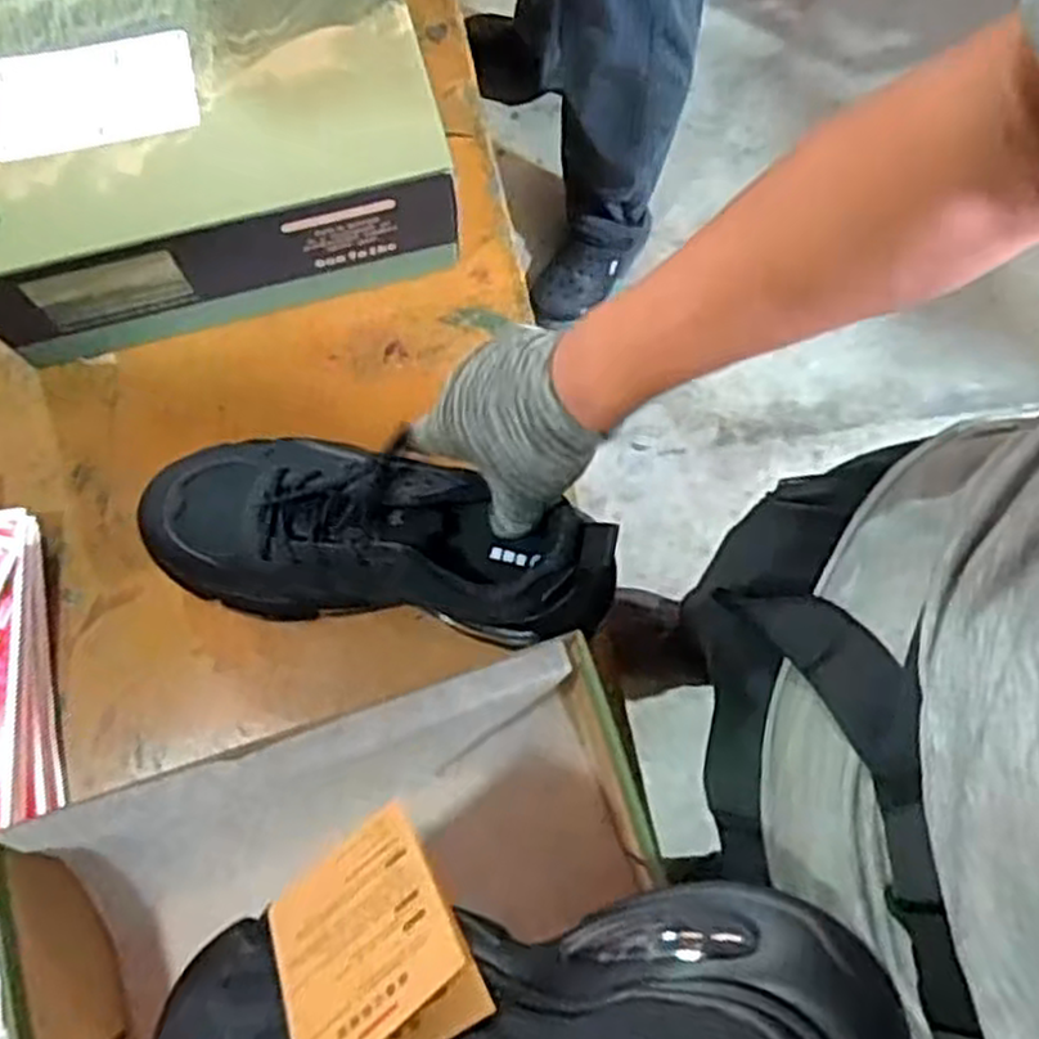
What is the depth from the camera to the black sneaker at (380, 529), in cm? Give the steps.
Edges: (137, 510), (616, 565)
Actual size across the line of sight ≈ 30.1 cm
Apparent size = √((616 - 137)² + (565 - 510)²) = 482 px
Focal length ≈ 950 px
Distance from the camera = focal length × actual size / apparent size = 950 × 30.1 / 482 = 59.3 cm
